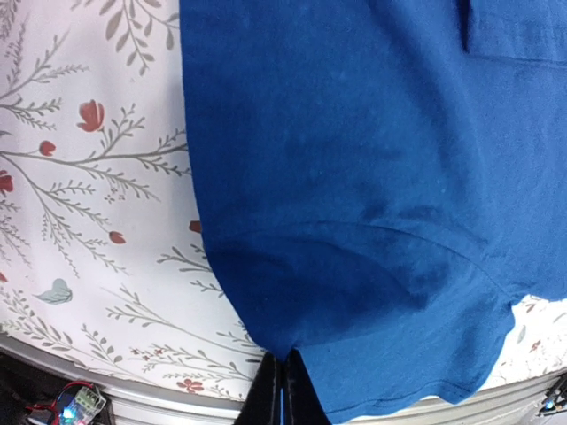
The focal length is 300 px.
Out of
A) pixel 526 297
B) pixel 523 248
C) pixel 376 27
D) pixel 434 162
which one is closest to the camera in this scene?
pixel 376 27

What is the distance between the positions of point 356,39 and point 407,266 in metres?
0.097

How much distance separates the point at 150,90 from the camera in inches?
3.67

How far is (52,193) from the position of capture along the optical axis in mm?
101

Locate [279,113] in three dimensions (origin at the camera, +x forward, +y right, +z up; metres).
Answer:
(0.099, 0.000, 0.032)

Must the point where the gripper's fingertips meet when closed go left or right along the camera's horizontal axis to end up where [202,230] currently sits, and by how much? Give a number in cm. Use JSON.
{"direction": "left", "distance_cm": 2.9}

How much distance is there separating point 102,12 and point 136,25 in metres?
0.016

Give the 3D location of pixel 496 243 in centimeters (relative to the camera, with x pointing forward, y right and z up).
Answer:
(13.5, 11.8, -1.9)

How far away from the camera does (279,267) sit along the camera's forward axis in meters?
0.119

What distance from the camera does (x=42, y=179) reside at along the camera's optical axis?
0.321 ft

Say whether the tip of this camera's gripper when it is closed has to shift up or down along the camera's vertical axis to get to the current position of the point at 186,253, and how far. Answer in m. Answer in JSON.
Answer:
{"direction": "up", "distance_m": 0.033}

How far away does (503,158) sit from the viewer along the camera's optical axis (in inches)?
4.63

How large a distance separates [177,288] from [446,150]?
0.128m

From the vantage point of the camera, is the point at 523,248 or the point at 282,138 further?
the point at 523,248

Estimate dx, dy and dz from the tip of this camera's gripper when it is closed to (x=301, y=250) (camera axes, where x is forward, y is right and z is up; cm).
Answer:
(2.4, 0.8, 3.5)

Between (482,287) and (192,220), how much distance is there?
0.527ft

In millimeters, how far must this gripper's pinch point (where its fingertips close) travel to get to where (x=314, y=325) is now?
36

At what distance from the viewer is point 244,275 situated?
118 mm

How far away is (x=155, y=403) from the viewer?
0.154 metres

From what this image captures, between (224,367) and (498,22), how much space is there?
21.3cm

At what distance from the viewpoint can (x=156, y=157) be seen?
102mm

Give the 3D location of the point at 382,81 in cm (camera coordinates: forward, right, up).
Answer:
(9.8, 3.7, 4.6)

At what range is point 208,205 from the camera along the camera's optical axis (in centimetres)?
10.7

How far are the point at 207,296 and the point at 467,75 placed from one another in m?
0.146

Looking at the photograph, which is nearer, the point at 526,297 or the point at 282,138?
the point at 282,138

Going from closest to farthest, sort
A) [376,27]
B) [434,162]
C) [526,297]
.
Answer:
[376,27] → [434,162] → [526,297]
